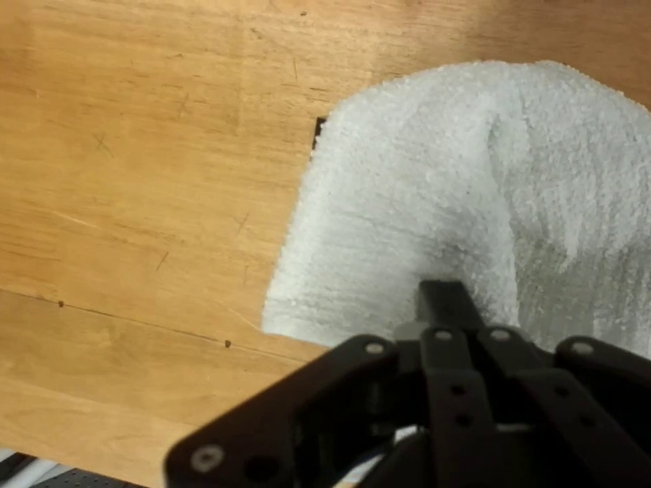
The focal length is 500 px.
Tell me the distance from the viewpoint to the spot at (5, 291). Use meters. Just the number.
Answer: 0.399
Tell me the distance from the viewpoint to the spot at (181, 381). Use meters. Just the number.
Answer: 0.389
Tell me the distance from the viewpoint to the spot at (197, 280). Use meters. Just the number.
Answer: 0.363
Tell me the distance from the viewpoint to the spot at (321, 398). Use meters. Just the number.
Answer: 0.101
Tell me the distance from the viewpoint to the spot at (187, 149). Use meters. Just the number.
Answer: 0.339
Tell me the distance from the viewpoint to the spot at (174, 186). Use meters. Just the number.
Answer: 0.347
